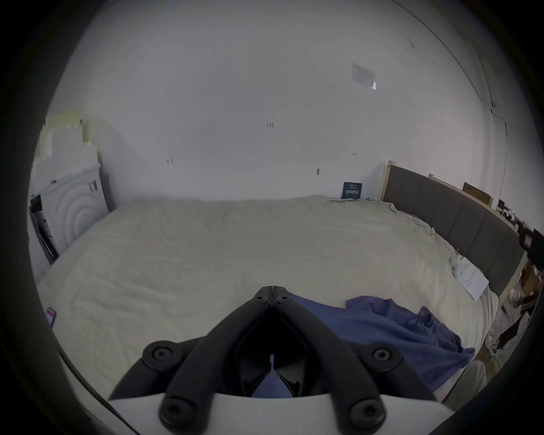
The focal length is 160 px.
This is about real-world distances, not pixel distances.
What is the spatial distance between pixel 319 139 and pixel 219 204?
0.73 meters

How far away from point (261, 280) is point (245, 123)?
83.8 centimetres

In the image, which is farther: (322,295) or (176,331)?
(322,295)

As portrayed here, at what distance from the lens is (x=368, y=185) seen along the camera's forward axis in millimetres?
1129

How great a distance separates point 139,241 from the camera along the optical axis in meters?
0.47

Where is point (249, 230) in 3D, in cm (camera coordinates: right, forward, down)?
(-9.1, 61.4, 4.9)

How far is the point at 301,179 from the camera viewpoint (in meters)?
1.03

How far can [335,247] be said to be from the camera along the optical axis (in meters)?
0.55

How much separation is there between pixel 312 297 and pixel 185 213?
0.66 m

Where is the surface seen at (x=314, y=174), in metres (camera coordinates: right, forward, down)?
(0.279, 1.028, -0.290)

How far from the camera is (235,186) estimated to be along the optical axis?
39.05 inches

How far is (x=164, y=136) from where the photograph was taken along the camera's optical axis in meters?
0.76

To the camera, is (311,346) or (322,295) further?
(322,295)

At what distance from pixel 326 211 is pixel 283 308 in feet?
2.65

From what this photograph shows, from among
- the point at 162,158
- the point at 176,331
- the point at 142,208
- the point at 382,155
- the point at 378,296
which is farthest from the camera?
the point at 382,155

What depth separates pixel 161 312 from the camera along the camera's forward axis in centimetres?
27.0

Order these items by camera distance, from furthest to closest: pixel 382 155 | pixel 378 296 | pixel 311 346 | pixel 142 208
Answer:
1. pixel 382 155
2. pixel 142 208
3. pixel 378 296
4. pixel 311 346

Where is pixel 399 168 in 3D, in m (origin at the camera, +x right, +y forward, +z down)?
(0.915, 0.887, -0.360)

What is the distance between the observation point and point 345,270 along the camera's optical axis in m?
0.45

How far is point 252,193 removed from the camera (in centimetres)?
103.1

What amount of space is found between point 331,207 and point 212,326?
829 mm

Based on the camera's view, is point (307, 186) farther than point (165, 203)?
Yes

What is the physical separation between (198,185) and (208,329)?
0.88 meters
